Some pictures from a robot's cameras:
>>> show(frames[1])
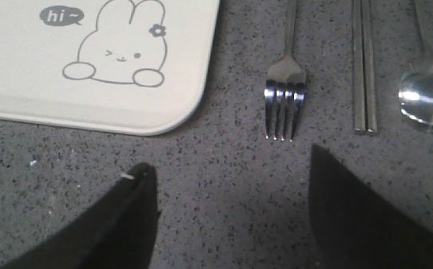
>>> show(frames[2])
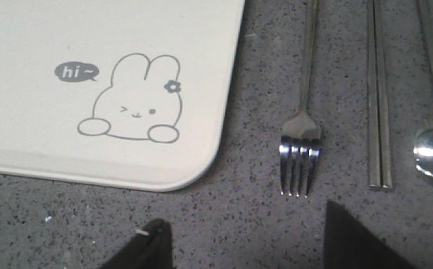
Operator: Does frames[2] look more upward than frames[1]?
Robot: Yes
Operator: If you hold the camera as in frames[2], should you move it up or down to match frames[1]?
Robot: Down
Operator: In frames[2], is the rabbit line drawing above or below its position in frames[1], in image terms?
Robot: Below
